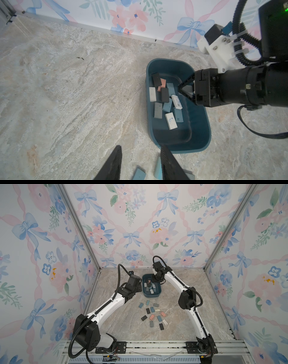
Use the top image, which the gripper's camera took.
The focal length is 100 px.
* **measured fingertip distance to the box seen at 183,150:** 7 in
